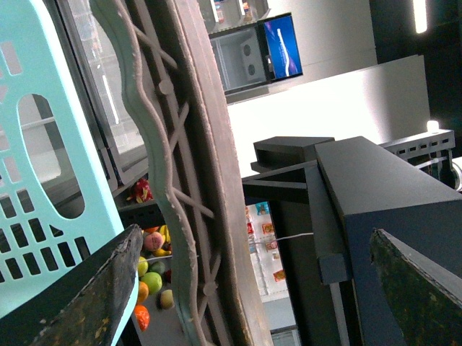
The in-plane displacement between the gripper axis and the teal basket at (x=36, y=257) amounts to 18.1 centimeters left and 12.1 centimeters down.
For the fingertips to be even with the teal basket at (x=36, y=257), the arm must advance 10.6 centimeters.
